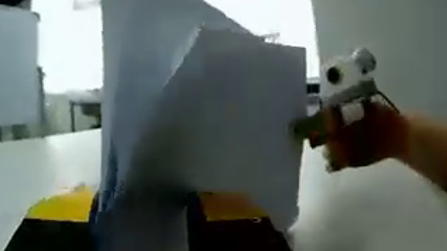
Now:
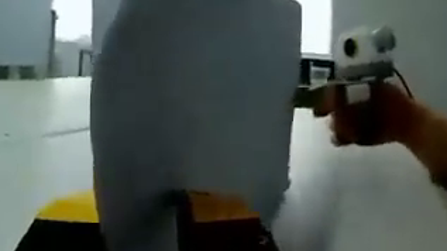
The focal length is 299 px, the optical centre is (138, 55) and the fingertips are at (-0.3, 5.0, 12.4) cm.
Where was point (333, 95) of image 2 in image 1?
[331, 118]
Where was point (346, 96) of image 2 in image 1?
[342, 118]
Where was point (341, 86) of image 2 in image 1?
[336, 109]
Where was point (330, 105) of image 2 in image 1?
[329, 128]
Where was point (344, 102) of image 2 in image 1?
[341, 124]
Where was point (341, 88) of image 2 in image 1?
[337, 110]
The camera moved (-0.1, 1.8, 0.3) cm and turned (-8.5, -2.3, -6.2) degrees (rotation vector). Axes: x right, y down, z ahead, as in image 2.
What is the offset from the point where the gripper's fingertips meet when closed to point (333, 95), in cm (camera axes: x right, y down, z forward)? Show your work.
In image 1: (331, 118)
Lens distortion: too large to triangulate
Depth by eye ≈ 26.3 cm
Right of the camera ≈ 20.6 cm
Down from the camera ≈ 4.2 cm
Offset = (right, down, depth) − fingertips = (20.6, 4.2, 26.3) − (-0.3, 5.0, 12.4) = (20.9, -0.8, 13.9) cm
Would the fingertips close on that exact spot? no
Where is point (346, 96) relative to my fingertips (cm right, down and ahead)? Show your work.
In image 1: (342, 118)
Lens distortion: too large to triangulate
Depth by eye ≈ 26.6 cm
Right of the camera ≈ 22.8 cm
Down from the camera ≈ 4.5 cm
Offset = (right, down, depth) − fingertips = (22.8, 4.5, 26.6) − (-0.3, 5.0, 12.4) = (23.1, -0.5, 14.2) cm
Would the fingertips close on that exact spot? no
